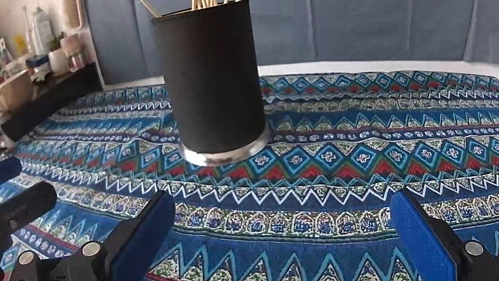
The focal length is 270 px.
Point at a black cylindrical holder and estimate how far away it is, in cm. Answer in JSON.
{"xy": [205, 47], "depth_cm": 23.6}
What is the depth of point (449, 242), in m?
0.07
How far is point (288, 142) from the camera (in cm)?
31.0
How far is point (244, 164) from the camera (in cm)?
28.1
